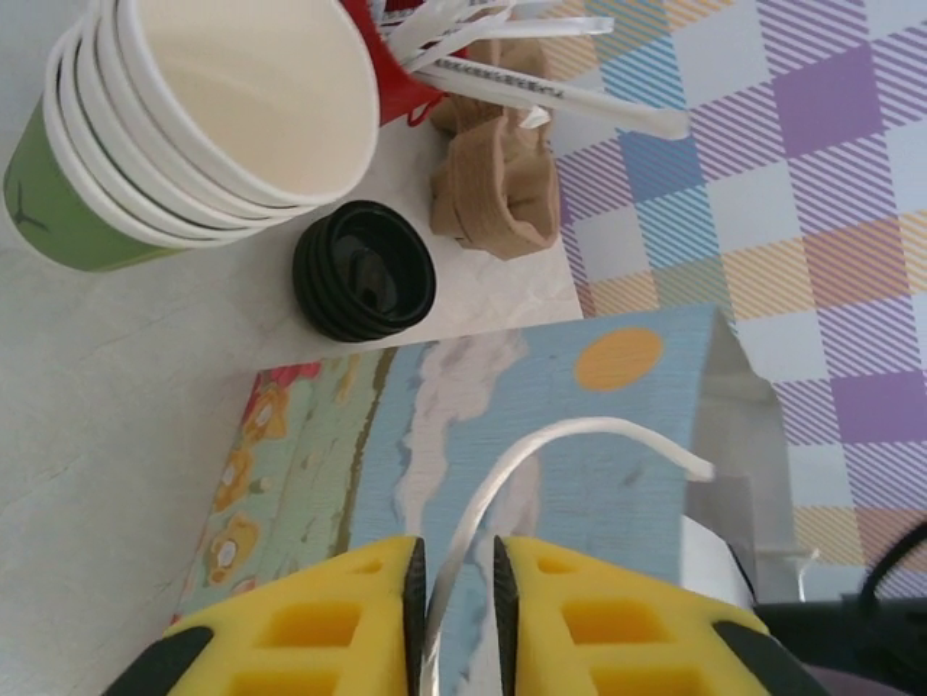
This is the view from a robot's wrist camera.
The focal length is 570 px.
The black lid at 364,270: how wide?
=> roughly 9.7 cm
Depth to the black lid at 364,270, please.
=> roughly 37.9 cm
